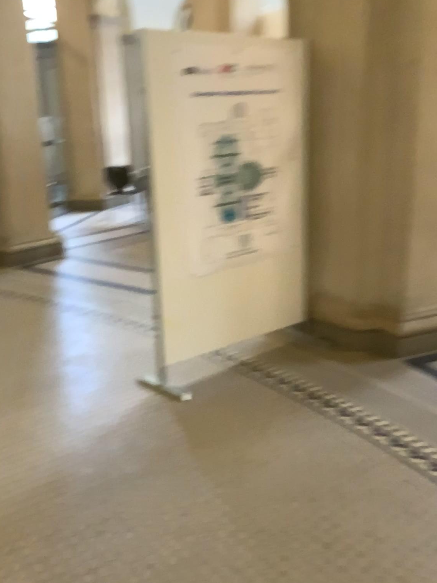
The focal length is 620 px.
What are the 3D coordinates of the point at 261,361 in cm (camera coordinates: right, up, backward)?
(27, -45, -395)

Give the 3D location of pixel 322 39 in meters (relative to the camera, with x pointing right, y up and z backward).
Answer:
(0.66, 1.60, -3.96)

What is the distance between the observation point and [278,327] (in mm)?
4156

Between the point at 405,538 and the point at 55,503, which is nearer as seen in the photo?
the point at 405,538

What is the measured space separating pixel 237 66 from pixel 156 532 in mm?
2491

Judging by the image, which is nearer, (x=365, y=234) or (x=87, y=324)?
(x=365, y=234)

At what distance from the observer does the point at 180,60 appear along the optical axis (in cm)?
326

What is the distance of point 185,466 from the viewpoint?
9.11 ft

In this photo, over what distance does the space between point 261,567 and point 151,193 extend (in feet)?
6.73

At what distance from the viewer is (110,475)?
272 cm

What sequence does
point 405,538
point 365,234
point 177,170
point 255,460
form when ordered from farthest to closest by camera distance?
point 365,234 → point 177,170 → point 255,460 → point 405,538

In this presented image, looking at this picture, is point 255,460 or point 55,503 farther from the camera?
point 255,460

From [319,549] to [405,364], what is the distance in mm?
1863

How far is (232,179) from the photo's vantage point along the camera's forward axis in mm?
3624

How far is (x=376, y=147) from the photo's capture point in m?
3.86

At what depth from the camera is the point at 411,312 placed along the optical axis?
3979 mm

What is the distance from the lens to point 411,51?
361 centimetres

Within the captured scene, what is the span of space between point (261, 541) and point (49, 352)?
7.77ft

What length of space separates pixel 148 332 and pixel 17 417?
1397 mm

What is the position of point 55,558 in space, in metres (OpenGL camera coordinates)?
(-0.58, -0.96, -2.22)

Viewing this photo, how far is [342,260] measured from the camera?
4.10 m

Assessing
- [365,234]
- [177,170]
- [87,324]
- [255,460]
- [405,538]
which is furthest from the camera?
[87,324]

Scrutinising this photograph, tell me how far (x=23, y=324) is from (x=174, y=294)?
6.01 feet
